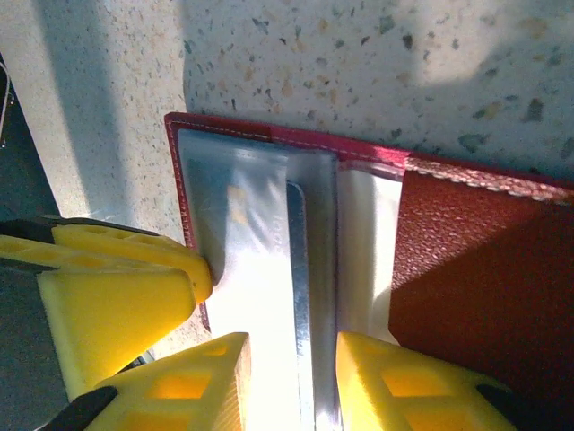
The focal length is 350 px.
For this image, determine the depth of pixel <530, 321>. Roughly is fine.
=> 0.06 meters.
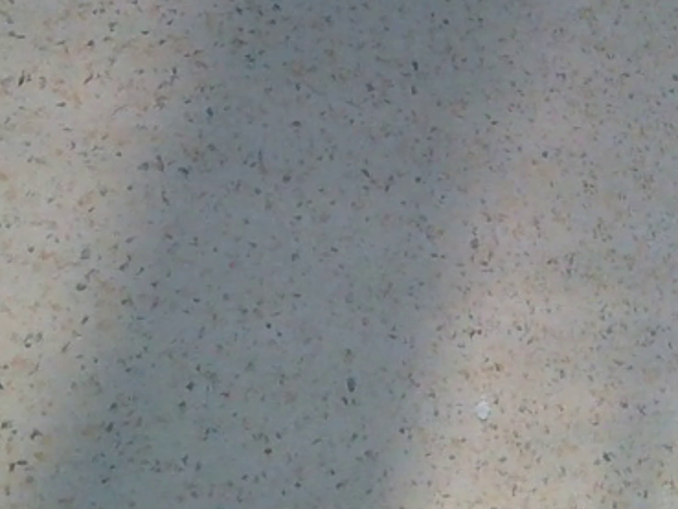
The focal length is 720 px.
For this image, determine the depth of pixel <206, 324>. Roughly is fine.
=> 0.27 meters.
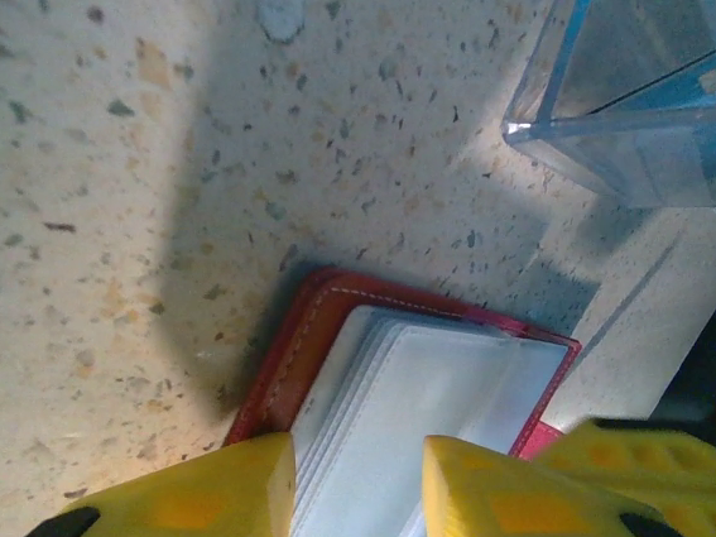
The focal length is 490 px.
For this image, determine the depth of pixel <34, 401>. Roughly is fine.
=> 0.06 meters.
